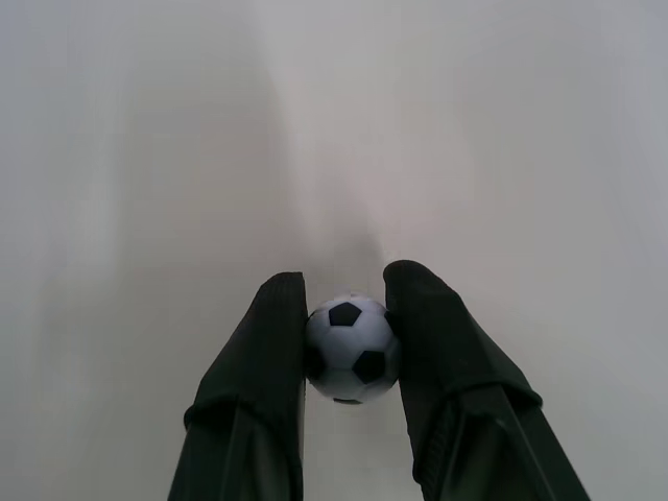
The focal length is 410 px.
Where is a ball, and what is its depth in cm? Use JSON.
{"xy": [350, 361], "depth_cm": 7.8}
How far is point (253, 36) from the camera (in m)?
0.155
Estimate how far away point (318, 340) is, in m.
0.080
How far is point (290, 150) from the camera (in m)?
0.138
